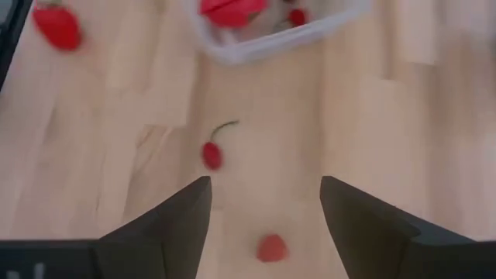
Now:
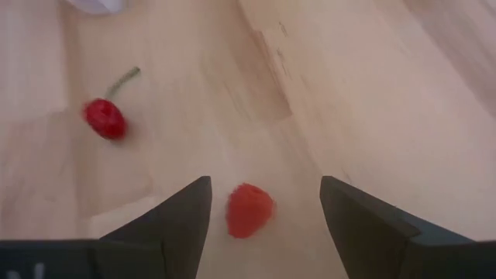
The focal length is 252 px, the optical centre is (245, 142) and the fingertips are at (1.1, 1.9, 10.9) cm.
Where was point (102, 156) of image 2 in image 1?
[199, 173]
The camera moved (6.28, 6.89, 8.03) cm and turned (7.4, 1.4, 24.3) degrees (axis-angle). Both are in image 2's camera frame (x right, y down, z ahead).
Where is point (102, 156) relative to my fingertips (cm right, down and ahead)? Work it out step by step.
Same point in image 1: (199, 173)
Lens distortion: small
Without the rotation = (199, 173) rotated by (-7.4, -1.4, -24.3) degrees = (216, 224)
Disparity in x = 216 - 102 = 114 px
Pixels from centre = 216 - 245 = -29 px
Depth = (focal length * move right - pixels from centre * move ahead) / disparity = (252 * 6.28 - (-29) * 8.03) / 114 = (1582.56 - (-232.87)) / 114 = 1815.43 / 114 = 15.9 cm
Right of the camera = (x - centre x) * depth / focal length = (102 - 245) * 15.9 / 252 = -9.0 cm
Down from the camera = (y - centre y) * depth / focal length = (156 - 142) * 15.9 / 252 = 0.9 cm
Offset = (right, down, depth) - fingertips = (-9.0, 0.9, 15.9) - (1.1, 1.9, 10.9) = (-10.1, -1.0, 5.0) cm
If I closed now, would that point be between the fingertips? no
